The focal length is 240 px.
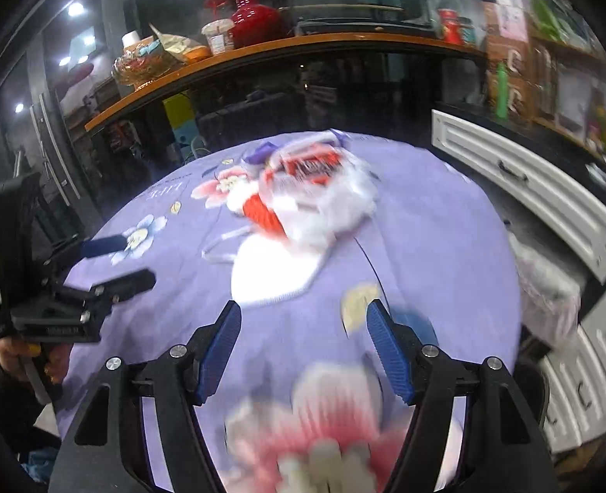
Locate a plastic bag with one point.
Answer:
(548, 295)

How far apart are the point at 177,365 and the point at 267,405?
0.10 meters

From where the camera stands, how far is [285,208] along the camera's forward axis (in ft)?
0.68

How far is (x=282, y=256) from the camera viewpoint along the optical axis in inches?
9.38

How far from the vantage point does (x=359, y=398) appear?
0.431ft

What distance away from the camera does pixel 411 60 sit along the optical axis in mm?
961

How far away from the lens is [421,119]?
1150mm

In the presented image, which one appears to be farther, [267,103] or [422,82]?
[267,103]

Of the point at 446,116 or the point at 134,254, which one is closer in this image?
the point at 134,254

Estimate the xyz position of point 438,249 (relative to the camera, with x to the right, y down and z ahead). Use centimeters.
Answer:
(13.5, 0.3, 21.0)

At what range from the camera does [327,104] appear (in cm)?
167.5

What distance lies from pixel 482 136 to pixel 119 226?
975mm

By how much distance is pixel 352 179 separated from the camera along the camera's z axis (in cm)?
24.9

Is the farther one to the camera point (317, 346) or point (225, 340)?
point (317, 346)

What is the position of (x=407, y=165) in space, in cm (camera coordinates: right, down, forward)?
(16.9, -12.9, 34.3)

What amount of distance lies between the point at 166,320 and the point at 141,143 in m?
1.00

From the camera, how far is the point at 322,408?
131 mm

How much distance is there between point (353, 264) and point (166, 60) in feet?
2.74
